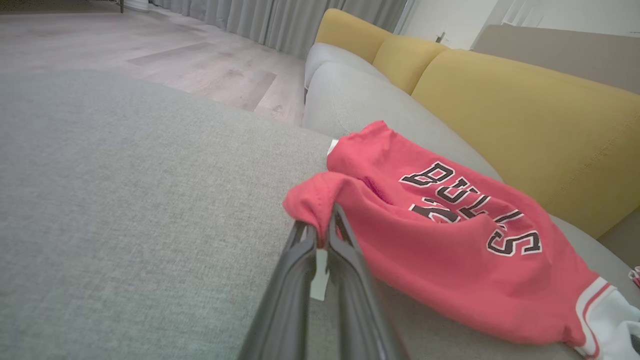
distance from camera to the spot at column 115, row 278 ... 12.1 cm
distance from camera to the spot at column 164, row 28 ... 206.9 cm
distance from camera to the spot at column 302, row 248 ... 7.9 cm
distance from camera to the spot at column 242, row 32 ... 306.8 cm
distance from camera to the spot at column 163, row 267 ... 13.3 cm
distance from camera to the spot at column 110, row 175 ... 16.9 cm
